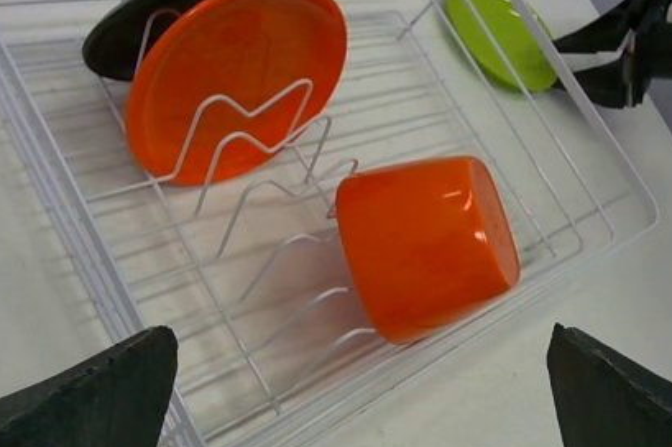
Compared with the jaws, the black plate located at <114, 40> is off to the left.
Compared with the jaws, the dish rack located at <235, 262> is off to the left.
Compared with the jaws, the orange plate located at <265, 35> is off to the left.
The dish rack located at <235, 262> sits four hundred twenty millimetres from the camera.
